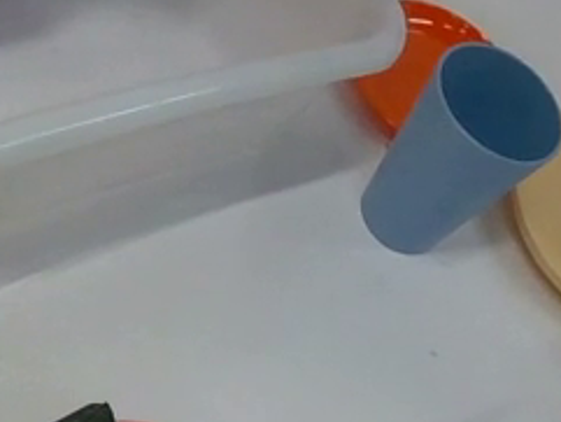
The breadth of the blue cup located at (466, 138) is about 7.3 centimeters.
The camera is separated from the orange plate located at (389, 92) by 66.1 centimeters.
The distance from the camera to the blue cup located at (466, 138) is 49.9 centimeters.
